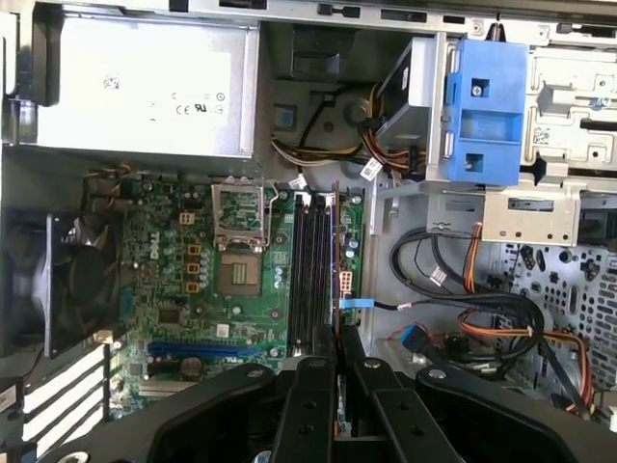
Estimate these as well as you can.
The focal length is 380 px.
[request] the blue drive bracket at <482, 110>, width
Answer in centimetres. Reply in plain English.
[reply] A grasp on the blue drive bracket at <482, 110> requires a jaw opening of about 4.4 centimetres.
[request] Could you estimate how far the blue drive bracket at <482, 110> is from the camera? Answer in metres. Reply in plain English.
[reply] The blue drive bracket at <482, 110> has a depth from the camera of 0.220 metres.
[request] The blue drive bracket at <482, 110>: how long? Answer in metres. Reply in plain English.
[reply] The overall length of the blue drive bracket at <482, 110> works out to 0.082 metres.
